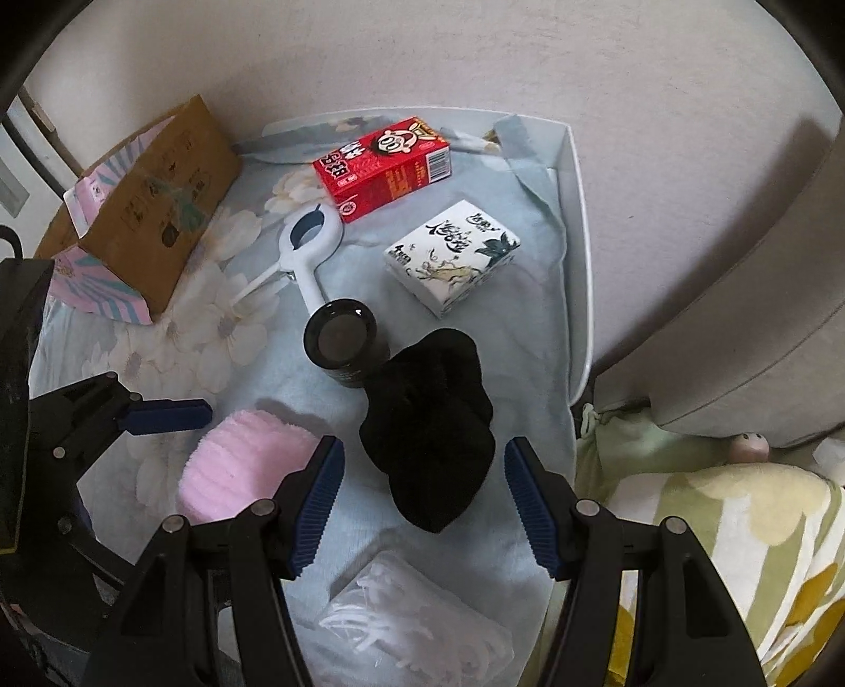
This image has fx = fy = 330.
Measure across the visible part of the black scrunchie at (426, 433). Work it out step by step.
Actual span ≈ 5.8 cm
Edge pixels: (396, 354), (474, 494)
Span in the image = √((474 − 396)² + (494 − 354)²) = 160 px
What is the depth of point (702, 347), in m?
0.229
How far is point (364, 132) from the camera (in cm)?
21.4
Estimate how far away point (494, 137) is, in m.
0.197
